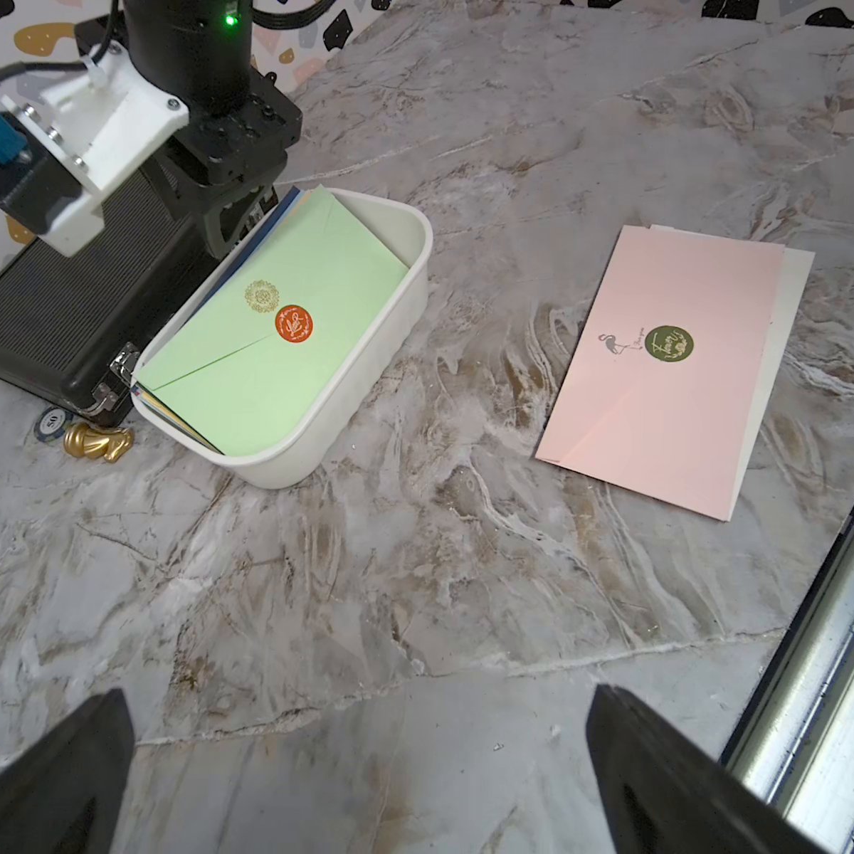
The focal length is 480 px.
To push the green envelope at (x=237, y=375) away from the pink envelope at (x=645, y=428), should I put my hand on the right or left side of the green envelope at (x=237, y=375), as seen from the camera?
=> right
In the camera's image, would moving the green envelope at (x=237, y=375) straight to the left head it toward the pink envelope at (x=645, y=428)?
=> no
